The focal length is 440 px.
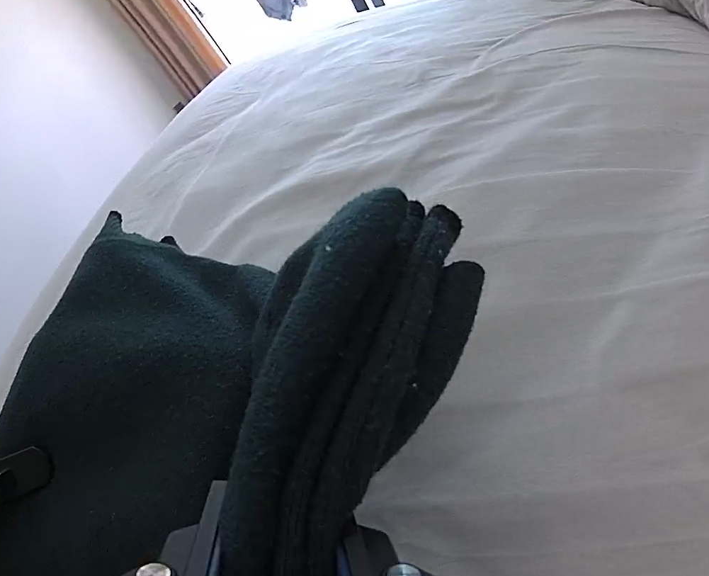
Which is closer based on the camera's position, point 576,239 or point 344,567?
point 344,567

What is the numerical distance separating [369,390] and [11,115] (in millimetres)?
1727

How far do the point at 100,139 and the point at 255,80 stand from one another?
101.2 centimetres

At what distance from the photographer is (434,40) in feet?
2.341

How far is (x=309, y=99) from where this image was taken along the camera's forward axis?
669 mm

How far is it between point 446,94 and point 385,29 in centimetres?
53.3

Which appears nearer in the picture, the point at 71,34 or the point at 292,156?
the point at 292,156

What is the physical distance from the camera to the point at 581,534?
0.511 ft

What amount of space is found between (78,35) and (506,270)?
6.910 ft

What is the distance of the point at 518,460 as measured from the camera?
193 mm

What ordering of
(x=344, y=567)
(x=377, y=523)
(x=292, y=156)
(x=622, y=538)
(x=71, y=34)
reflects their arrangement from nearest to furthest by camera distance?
(x=344, y=567) → (x=622, y=538) → (x=377, y=523) → (x=292, y=156) → (x=71, y=34)

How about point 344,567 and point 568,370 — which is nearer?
point 344,567

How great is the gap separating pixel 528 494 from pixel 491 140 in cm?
33.0

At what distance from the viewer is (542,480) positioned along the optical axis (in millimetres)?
181

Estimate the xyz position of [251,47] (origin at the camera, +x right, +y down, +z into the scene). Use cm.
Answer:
(-65.4, -182.4, 282.4)

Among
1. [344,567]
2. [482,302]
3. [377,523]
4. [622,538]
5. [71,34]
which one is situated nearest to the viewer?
[344,567]

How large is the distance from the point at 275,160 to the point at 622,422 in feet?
1.565

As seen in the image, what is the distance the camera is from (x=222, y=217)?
47.9 centimetres

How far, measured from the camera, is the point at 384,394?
0.091 meters

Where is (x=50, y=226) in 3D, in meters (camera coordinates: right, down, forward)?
(-1.038, -0.273, 1.260)

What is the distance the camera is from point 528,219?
30.9 centimetres

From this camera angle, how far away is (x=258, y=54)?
1.211m

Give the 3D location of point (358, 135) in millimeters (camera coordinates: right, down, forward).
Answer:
(11, -183, 501)
